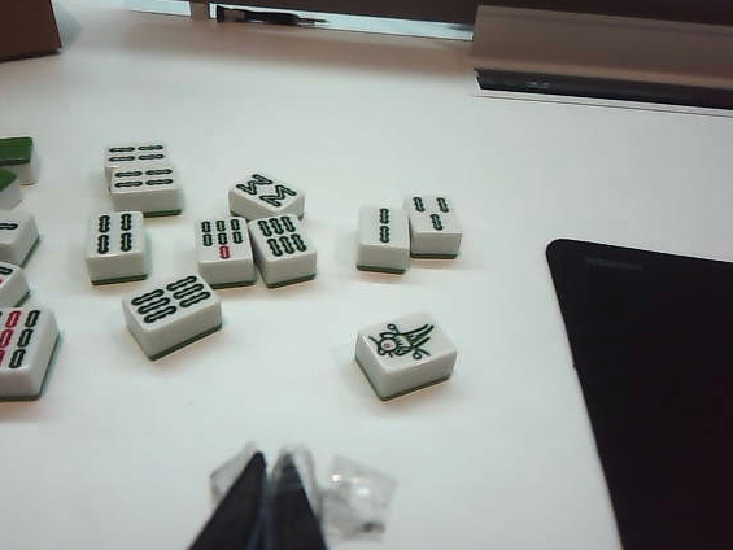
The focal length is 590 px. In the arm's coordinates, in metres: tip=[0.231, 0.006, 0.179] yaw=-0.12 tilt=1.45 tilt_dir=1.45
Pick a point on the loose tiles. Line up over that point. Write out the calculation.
Loose tiles: at (173, 314)
Going straight down, the gripper lands: below the image
Gap right in the image ≈ -0.071 m
Gap up in the image ≈ 0.171 m
Image right, in the arm's axes = (cos(yaw), sin(yaw)) = (cos(-0.12), sin(-0.12)) = (0.993, -0.120)
Image up, in the arm's axes = (-sin(yaw), cos(yaw)) = (0.120, 0.993)
Move = gap right * image right + gap up * image up = -0.071 * (0.993, -0.120) + 0.171 * (0.120, 0.993) = (-0.050, 0.178) m
Goal = tip + move = (0.231, 0.006) + (-0.050, 0.178) = (0.181, 0.184) m
Length of the move = sqrt((-0.050)^2 + 0.178^2) = 0.185 m
Already lined up (within 0.02 m)? 0.185 >= 0.02, so no
